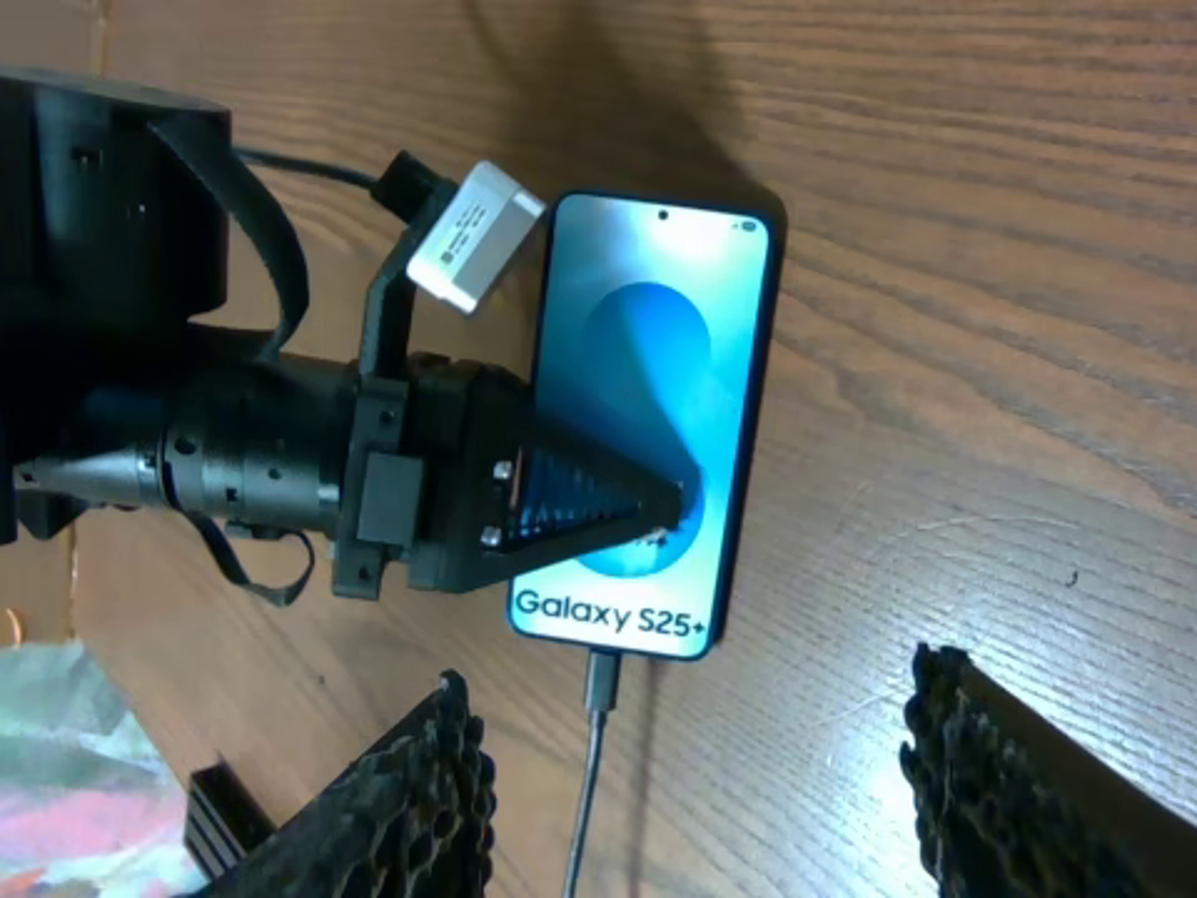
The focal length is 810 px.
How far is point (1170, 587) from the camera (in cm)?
20.2
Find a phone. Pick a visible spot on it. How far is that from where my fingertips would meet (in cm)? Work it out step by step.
Where the fingertips would meet: at (669, 742), depth ≈ 9.5 cm
Phone: at (654, 337), depth ≈ 27.8 cm
Ahead = object depth - fingertip depth = 27.8 - 9.5 = 18.3 cm
Right of the fingertips ≈ -0.5 cm
Down from the fingertips ≈ -7.2 cm
Total distance = sqrt(ahead^2 + right^2 + down^2) = sqrt(18.3^2 + (-0.5)^2 + (-7.2)^2) = 19.7 cm
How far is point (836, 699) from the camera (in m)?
0.262
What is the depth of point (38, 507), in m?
0.232
